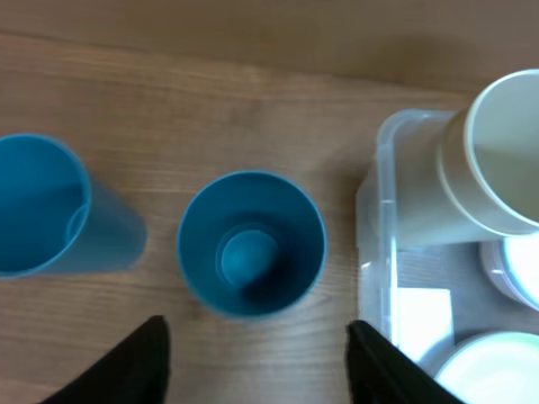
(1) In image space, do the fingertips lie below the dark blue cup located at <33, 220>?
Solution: Yes.
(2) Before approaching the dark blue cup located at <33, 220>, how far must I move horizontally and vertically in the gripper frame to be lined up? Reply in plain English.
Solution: To line the gripper up with the dark blue cup located at <33, 220> in its own frame, it should move 18.9cm left and 7.3cm down.
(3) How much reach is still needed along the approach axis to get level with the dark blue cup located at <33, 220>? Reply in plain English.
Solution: The approach depth from the fingertips to the dark blue cup located at <33, 220> is about 19.4cm.
